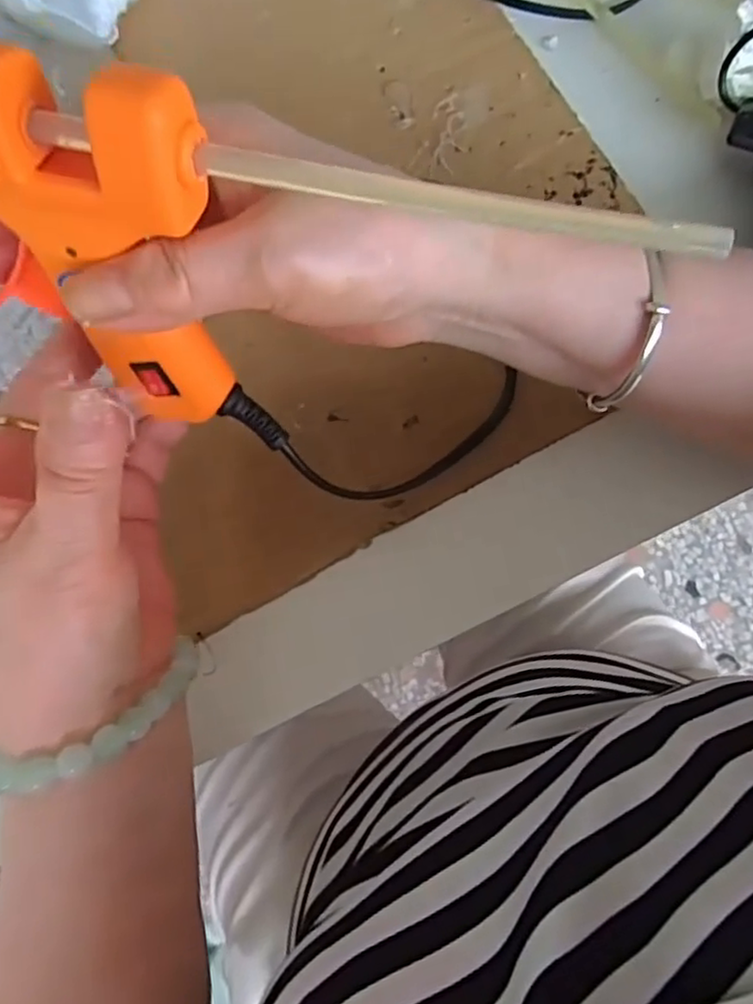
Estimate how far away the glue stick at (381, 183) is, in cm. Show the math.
Edge pixels: (29, 130), (733, 250)
Real span ~ 17.0 cm
Span in pixels = sqrt((733 - 29)**2 + (250 - 130)**2) = 714 px
Focal length ~ 680 px
Depth = focal length * real span / span in pixels = 680 * 17.0 / 714 = 16.2 cm
